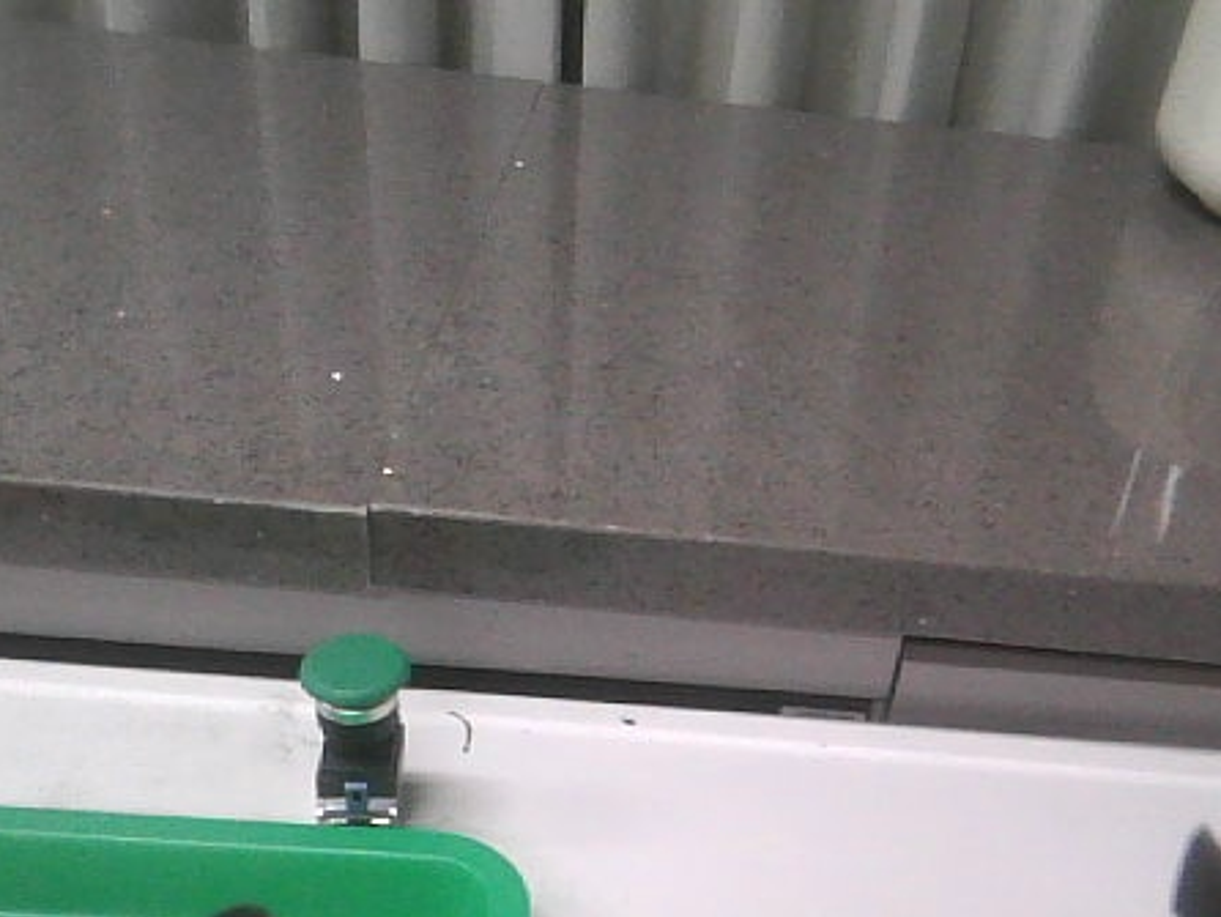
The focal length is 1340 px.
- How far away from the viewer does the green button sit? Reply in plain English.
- It's about 48.4 centimetres away.
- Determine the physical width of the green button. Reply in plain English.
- The green button: about 3.7 centimetres.
